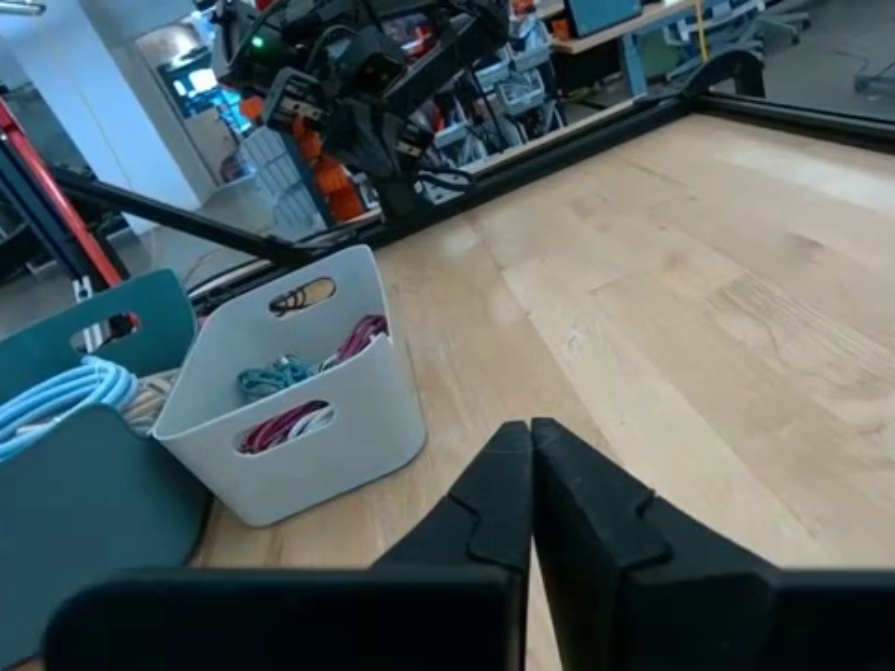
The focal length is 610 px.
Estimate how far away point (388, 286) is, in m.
0.609
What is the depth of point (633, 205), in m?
0.551
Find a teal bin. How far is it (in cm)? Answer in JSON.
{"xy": [88, 509], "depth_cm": 30.4}
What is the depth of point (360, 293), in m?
0.467
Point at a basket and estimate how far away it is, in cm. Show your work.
Pixel: (271, 483)
Edge pixels: (166, 447), (396, 348)
Span in pixels = √((396 − 166)² + (447 − 348)²) = 250 px
Actual span ≈ 13.1 cm
Depth = focal length × actual span ÷ span in pixels = 610 × 13.1 ÷ 250 = 32.0 cm
